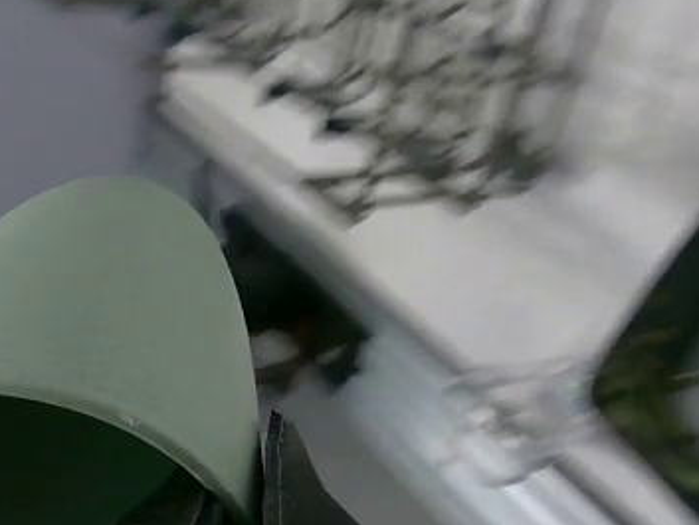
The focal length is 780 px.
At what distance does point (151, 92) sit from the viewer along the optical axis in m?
0.796

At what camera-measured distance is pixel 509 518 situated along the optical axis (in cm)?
49.0

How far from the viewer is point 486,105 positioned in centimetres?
47.5

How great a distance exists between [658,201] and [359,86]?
0.233 m

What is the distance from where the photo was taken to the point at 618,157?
41.5 cm

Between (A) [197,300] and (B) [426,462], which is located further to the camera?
(B) [426,462]

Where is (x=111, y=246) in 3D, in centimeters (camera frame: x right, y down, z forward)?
(-4.2, -0.3, 13.7)

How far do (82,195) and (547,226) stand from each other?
1.100 ft

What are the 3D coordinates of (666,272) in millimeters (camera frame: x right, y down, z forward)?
(148, 5, 379)

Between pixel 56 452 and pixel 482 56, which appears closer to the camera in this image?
pixel 56 452

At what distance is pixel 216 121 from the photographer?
70.9cm

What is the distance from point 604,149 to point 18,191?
0.593 m

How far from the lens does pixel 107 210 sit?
6.00 inches

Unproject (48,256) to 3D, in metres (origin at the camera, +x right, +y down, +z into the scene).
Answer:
(-0.050, -0.001, 0.127)

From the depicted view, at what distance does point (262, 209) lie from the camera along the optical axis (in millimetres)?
668

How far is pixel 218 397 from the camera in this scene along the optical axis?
0.114m

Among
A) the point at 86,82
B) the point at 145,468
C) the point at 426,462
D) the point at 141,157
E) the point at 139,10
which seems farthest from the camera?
the point at 141,157

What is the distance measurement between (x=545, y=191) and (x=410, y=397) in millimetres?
179

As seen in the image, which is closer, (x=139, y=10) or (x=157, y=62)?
(x=139, y=10)

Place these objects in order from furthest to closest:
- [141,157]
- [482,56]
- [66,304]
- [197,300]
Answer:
[141,157] > [482,56] > [197,300] > [66,304]

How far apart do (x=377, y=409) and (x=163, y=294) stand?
1.515 feet

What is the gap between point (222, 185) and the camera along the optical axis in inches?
28.02

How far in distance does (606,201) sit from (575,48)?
0.082 m
